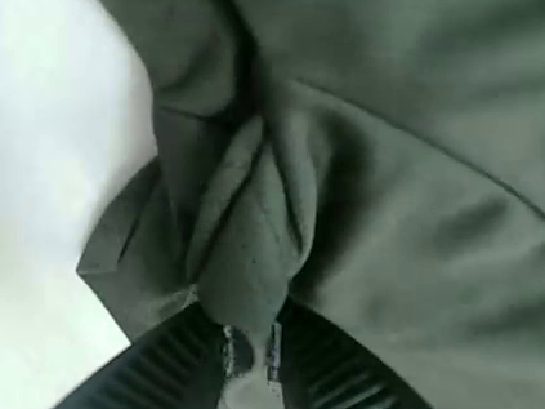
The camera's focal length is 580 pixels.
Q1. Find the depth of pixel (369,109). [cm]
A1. 11.5

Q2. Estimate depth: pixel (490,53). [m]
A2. 0.110

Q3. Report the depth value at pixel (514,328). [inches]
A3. 5.2

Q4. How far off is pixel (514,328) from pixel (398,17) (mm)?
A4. 74

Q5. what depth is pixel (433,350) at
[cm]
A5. 13.4

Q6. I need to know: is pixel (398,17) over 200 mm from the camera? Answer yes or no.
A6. no

